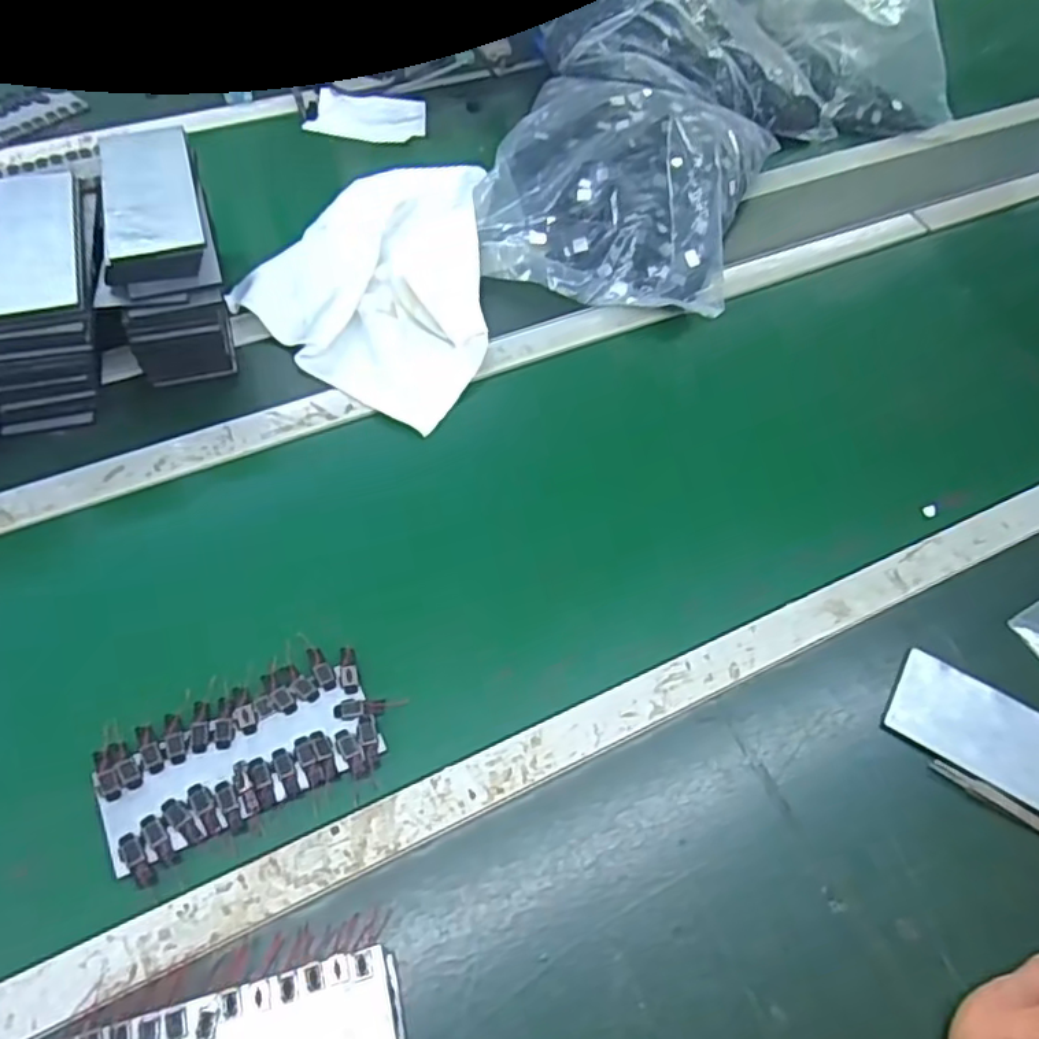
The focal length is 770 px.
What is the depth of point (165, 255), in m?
0.71
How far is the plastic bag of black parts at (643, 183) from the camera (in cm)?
92.6
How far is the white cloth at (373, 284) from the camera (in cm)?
86.3
